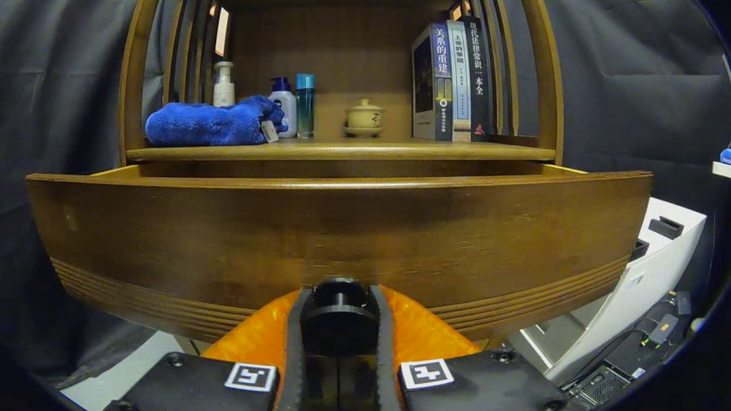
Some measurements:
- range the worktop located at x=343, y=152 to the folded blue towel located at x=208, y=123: 18 cm
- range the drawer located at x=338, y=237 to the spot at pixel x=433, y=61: 44 cm
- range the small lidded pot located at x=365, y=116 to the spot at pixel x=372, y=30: 27 cm
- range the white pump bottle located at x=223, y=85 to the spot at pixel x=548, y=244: 61 cm
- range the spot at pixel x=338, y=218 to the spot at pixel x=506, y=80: 41 cm
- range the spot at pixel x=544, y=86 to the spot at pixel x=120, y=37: 140 cm
